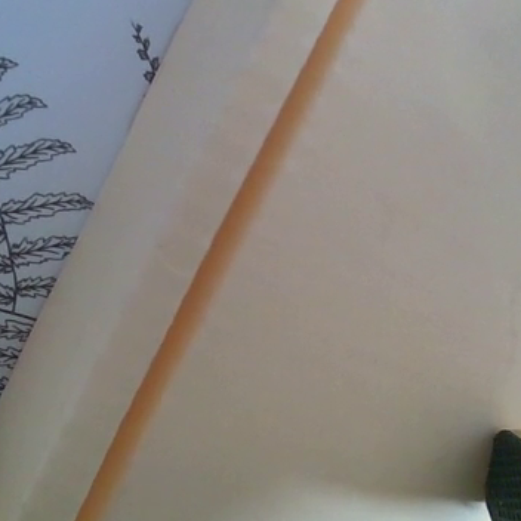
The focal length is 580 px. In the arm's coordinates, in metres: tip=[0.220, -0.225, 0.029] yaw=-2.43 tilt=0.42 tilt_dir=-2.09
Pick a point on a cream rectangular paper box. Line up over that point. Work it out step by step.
Cream rectangular paper box: pixel (384, 230)
Where the gripper would land: (224, 460)
Offset right in the image ≈ 0.027 m
Offset up in the image ≈ 0.036 m
Image right, in the arm's axes = (cos(yaw), sin(yaw)) = (cos(-2.43), sin(-2.43)) = (-0.757, -0.653)
Image up, in the arm's axes = (-sin(yaw), cos(yaw)) = (0.653, -0.757)
Move = offset right × image right + offset up × image up = 0.027 × (-0.757, -0.653) + 0.036 × (0.653, -0.757) = (0.003, -0.045) m
Target = tip + move = (0.220, -0.225) + (0.003, -0.045) = (0.223, -0.270) m
Length of the move = √(0.003² + (-0.045)²) = 0.045 m
Lined up before the move (within 0.02 m)? 0.045 ≥ 0.02, so no
